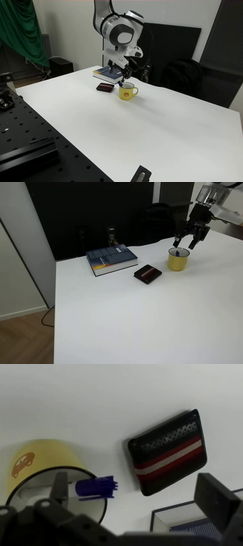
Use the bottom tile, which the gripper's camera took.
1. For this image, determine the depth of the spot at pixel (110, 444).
31.0 centimetres
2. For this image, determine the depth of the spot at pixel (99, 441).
30.1 centimetres
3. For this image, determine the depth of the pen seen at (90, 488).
20.3 centimetres
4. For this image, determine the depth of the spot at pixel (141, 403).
30.3 centimetres
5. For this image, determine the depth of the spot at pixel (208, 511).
15.2 centimetres
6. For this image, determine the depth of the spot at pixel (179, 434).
32.7 centimetres
